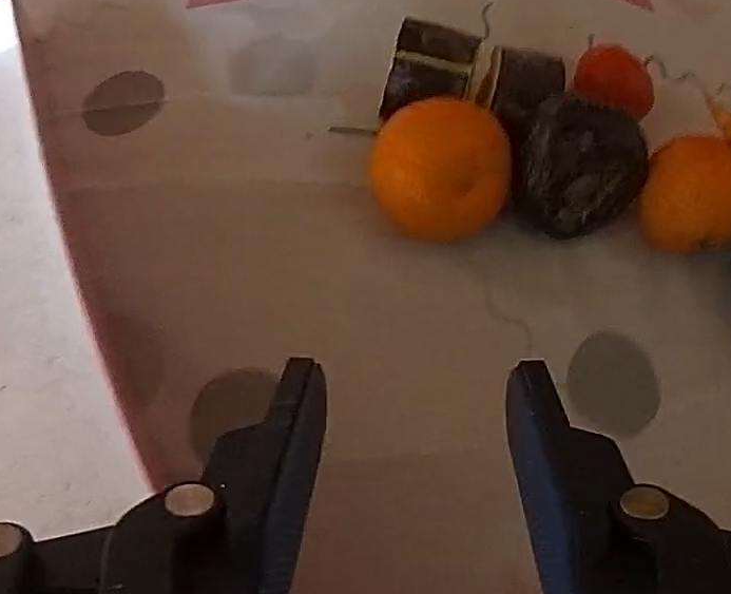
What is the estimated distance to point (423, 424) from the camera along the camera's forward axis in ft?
0.560

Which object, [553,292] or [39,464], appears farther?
[553,292]

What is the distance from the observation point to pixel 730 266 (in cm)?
19.5

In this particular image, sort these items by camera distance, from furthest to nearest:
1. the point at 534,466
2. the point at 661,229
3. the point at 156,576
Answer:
the point at 661,229 > the point at 534,466 > the point at 156,576

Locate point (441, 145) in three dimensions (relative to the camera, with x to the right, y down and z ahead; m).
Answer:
(0.020, -0.040, 0.169)

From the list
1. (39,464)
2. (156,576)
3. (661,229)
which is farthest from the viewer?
(661,229)

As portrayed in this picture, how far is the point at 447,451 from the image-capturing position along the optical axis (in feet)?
0.551

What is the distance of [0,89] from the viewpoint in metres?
0.207

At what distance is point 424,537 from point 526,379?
71mm

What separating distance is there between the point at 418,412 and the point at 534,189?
0.071 m

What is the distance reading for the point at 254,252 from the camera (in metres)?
0.189

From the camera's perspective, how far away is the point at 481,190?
17.5 centimetres

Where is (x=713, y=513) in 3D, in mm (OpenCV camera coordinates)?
(98, 66, 160)

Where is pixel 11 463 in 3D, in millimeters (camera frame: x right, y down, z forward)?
(-98, 49, 158)

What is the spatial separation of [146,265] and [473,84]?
4.50 inches

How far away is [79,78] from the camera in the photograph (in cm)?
21.3

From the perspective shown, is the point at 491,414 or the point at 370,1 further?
the point at 370,1

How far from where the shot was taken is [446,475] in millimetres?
165

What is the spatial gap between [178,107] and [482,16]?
0.125 m

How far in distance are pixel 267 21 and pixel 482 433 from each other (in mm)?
168

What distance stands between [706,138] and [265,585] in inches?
6.96

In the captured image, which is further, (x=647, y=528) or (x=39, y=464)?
(x=39, y=464)

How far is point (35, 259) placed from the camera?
7.17 inches
